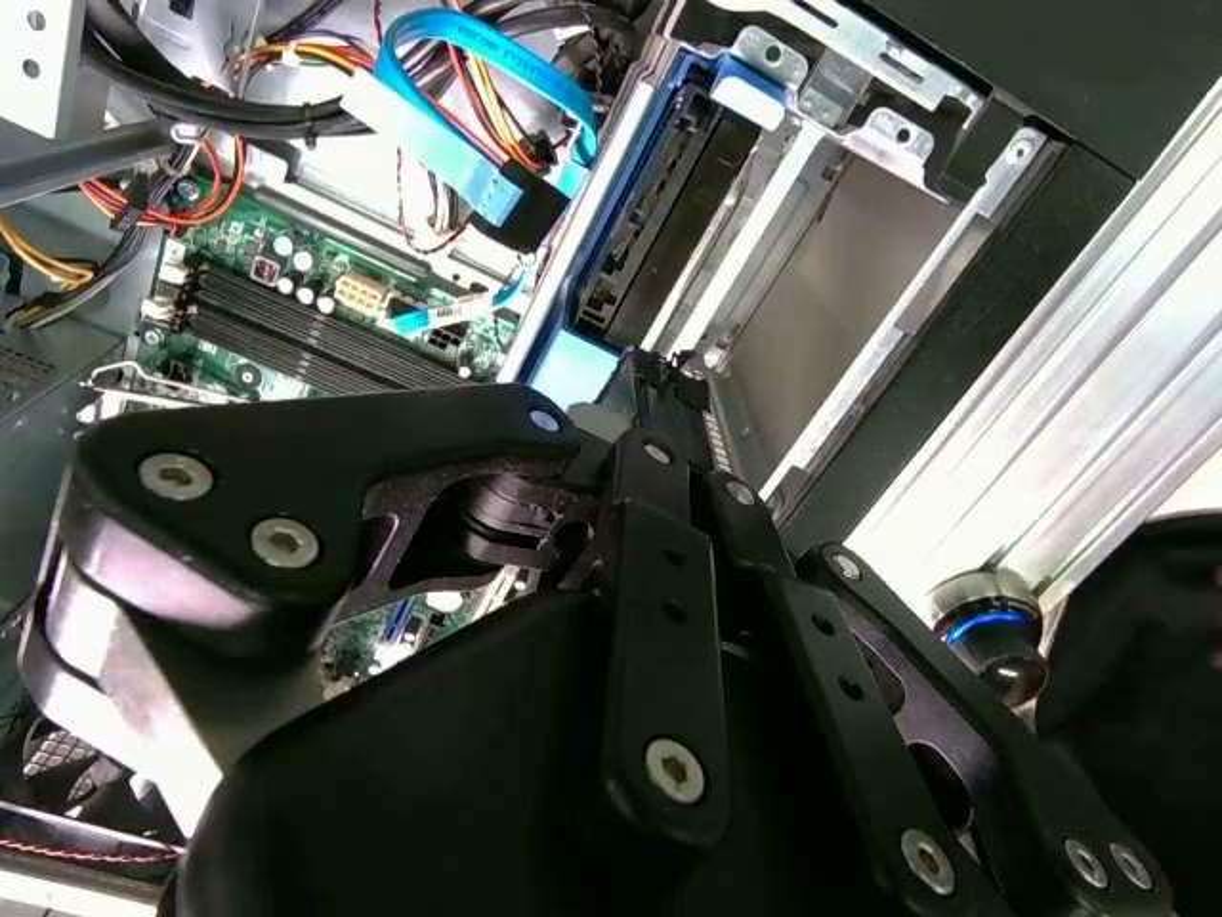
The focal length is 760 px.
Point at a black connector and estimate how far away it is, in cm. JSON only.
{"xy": [527, 224], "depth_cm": 13.8}
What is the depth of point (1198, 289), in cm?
35.0
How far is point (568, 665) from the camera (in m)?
0.08
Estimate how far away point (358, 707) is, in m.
0.06
